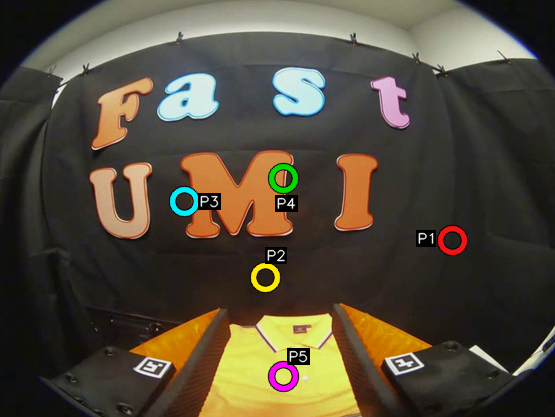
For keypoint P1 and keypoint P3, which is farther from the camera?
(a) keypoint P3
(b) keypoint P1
b
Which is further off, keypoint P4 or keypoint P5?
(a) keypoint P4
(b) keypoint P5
a
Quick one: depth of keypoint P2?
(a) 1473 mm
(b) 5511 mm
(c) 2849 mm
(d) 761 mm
d
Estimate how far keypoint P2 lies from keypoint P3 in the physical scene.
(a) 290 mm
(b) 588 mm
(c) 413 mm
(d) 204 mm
c
